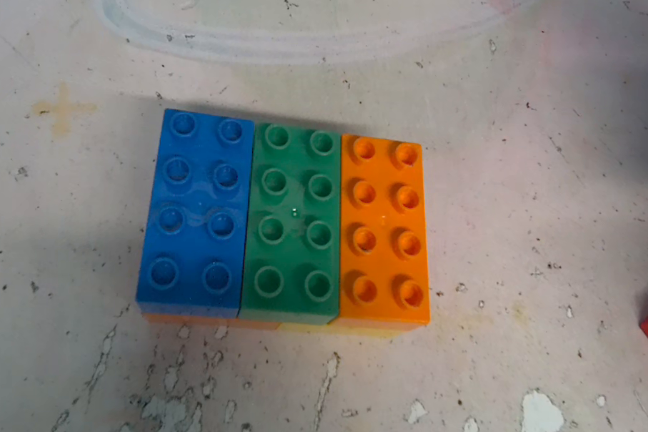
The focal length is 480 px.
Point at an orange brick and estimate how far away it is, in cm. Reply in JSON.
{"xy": [386, 294], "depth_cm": 16.2}
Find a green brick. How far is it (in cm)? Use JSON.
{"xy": [291, 264], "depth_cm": 16.0}
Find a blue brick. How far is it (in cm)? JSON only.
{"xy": [201, 184], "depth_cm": 16.3}
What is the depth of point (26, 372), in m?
0.168
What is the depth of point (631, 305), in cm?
22.5
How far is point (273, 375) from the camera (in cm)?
18.3
